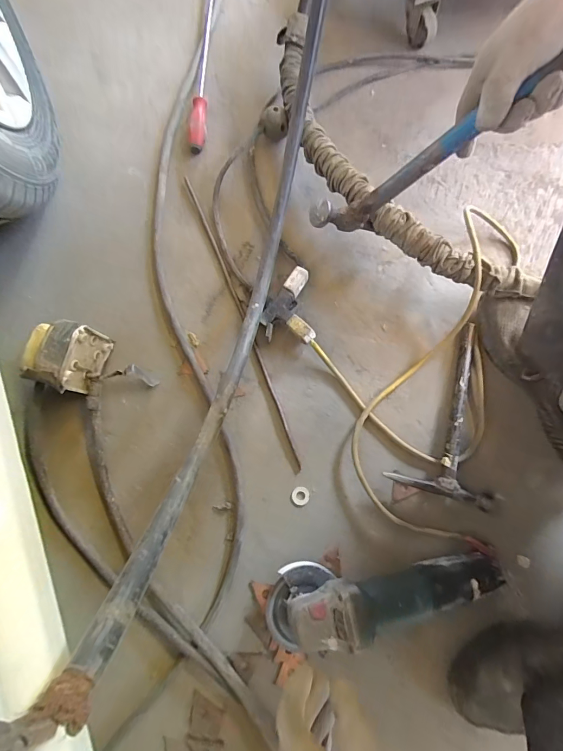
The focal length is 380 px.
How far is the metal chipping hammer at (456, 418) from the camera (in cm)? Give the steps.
Edges: (474, 324), (388, 479)
True span across the line of sight ≈ 23.9 cm
Span in pixels = √((474 − 388)² + (479 − 324)²) = 177 px
Depth = focal length × true span / span in pixels = 380 × 23.9 / 177 = 51.3 cm
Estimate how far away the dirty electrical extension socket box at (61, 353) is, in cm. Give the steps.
Edges: (28, 340), (103, 371)
True span across the line of sight ≈ 10.5 cm
Span in pixels = √((103 − 28)² + (371 − 340)²) = 81 px
Depth = focal length × true span / span in pixels = 380 × 10.5 / 81 = 49.3 cm
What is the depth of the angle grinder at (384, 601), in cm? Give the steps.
Edges: (268, 595), (503, 585)
True span across the line of sight ≈ 26.6 cm
Span in pixels = √((503 − 268)² + (595 − 585)²) = 235 px
Depth = focal length × true span / span in pixels = 380 × 26.6 / 235 = 43.0 cm
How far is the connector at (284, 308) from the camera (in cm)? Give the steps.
Edges: (308, 274), (264, 329)
True span across the line of sight ≈ 9.8 cm
Span in pixels = √((308 − 264)² + (329 − 274)²) = 70 px
Depth = focal length × true span / span in pixels = 380 × 9.8 / 70 = 53.2 cm
